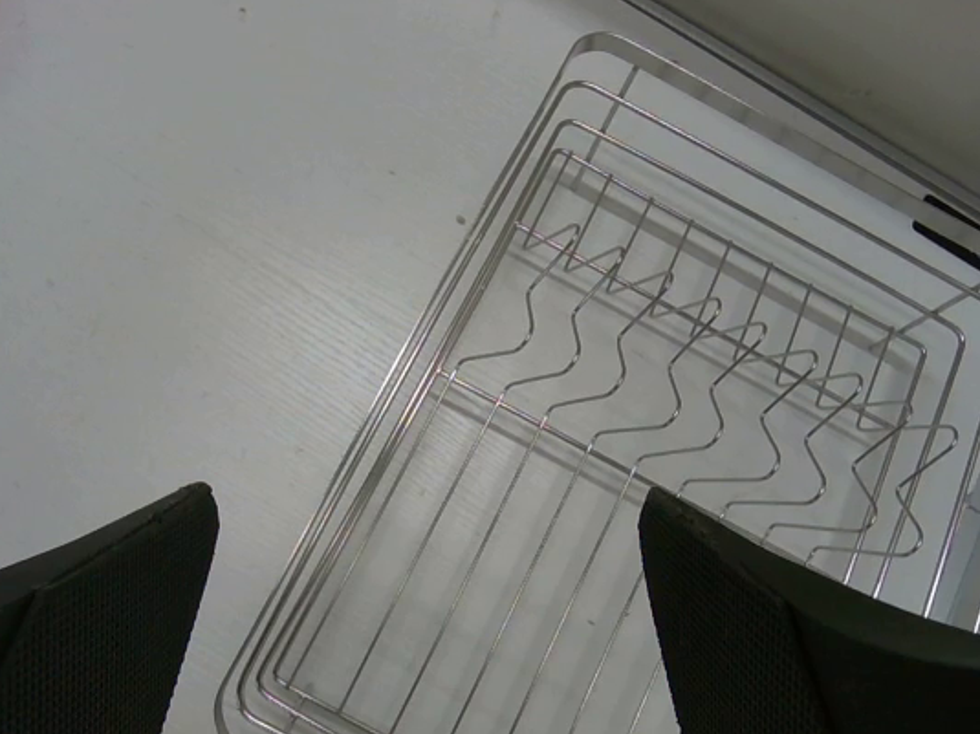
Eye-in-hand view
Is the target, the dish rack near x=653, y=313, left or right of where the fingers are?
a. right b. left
a
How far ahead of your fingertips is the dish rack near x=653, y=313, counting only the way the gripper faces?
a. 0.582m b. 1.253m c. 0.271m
c
